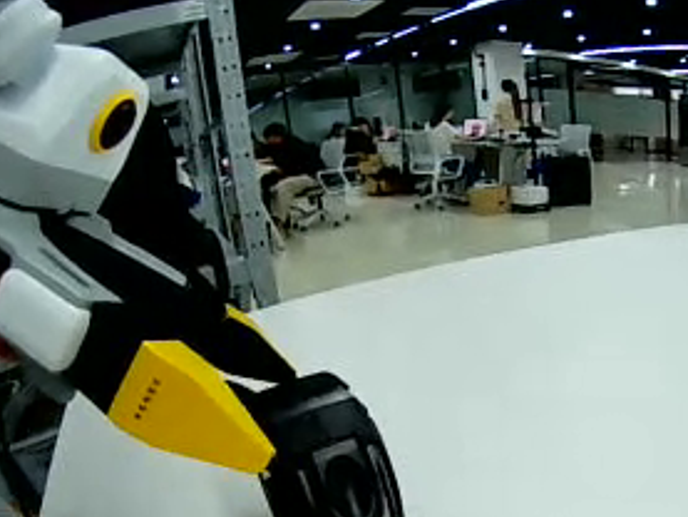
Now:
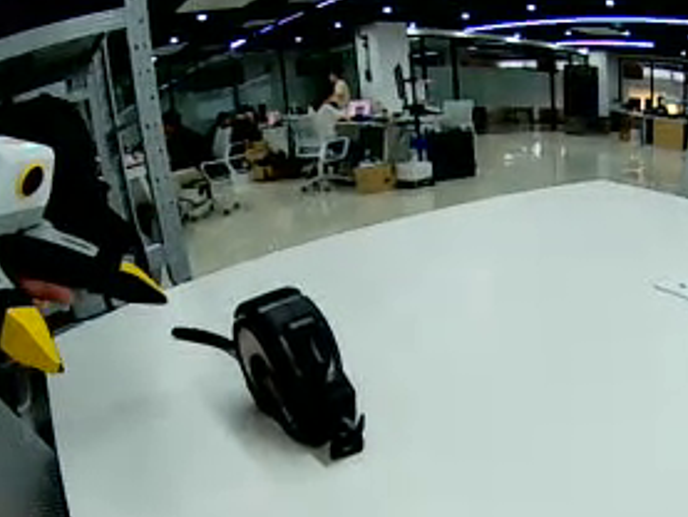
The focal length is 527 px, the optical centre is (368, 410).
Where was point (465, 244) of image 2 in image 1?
[596, 289]
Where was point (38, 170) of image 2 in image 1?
moved
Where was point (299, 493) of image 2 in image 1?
out of view
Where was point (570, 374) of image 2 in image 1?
out of view
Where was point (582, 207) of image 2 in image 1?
out of view
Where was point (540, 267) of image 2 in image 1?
out of view
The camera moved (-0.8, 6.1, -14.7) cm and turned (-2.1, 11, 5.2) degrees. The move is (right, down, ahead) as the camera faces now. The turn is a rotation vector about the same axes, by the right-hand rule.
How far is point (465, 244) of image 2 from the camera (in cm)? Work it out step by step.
In image 1: (596, 289)
Lens distortion: too large to triangulate
Depth by eye ~ 65.9 cm
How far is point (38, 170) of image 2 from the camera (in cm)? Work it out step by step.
In image 1: it moved, so can't triangulate
Depth by eye ~ 28.6 cm
